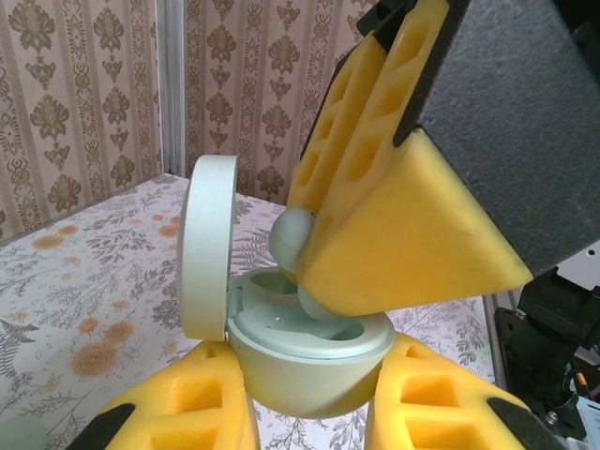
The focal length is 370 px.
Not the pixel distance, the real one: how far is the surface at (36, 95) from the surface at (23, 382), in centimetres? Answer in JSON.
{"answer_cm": 43.8}
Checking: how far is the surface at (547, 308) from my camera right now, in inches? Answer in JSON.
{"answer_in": 15.8}
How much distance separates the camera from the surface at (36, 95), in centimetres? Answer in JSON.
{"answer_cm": 56.4}
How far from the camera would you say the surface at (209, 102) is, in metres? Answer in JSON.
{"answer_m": 0.825}
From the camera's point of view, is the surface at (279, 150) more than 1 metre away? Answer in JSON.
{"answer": false}
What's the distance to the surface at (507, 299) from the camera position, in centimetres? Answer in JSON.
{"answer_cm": 59.7}
